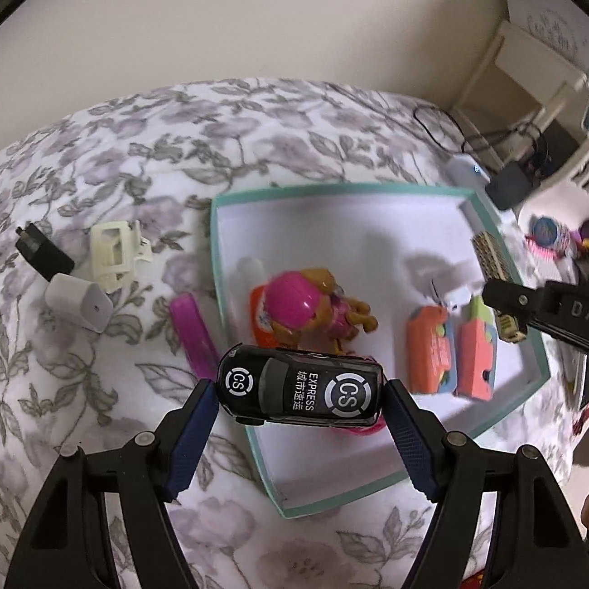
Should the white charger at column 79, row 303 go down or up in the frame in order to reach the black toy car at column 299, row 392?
down
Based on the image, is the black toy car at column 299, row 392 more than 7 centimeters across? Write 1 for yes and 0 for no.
0
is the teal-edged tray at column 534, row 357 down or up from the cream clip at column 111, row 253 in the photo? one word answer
down
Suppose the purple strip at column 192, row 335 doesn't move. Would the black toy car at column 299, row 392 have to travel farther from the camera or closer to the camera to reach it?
farther
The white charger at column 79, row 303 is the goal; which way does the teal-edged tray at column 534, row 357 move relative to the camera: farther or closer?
closer
